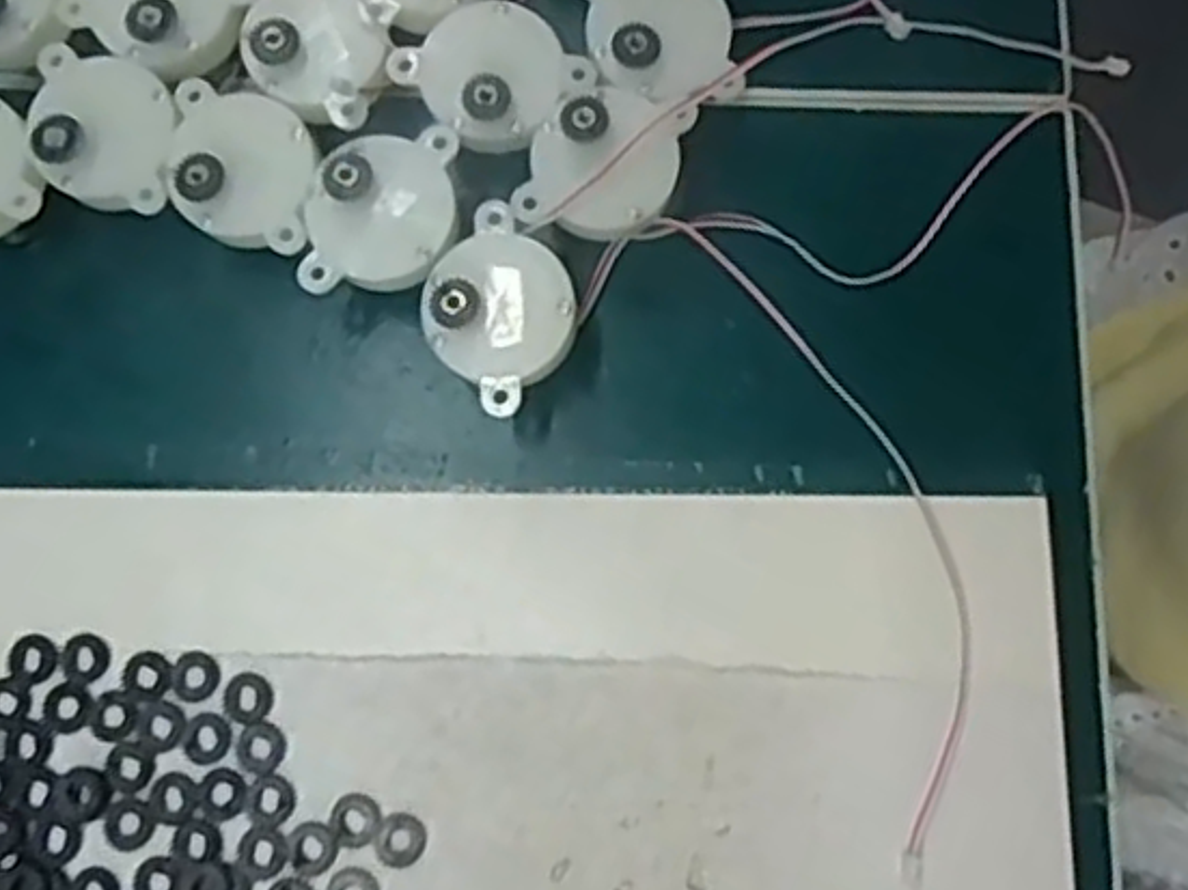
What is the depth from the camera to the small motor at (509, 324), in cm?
28.3
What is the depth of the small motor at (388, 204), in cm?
28.8
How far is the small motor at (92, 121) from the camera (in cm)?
29.2
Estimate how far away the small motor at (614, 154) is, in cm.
28.8
